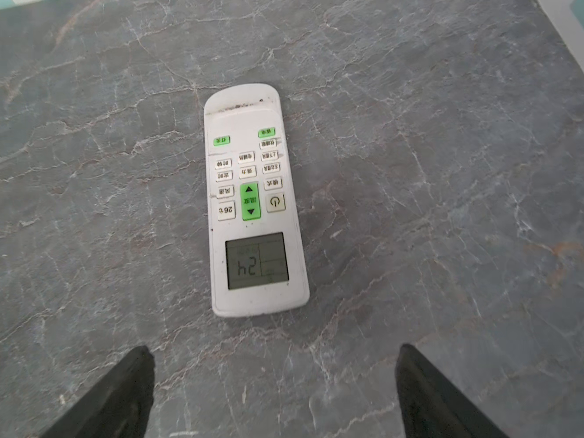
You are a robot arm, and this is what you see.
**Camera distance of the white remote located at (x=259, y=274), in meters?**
0.17 m

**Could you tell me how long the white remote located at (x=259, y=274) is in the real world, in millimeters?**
147 mm

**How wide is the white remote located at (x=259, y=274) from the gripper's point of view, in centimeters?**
5 cm

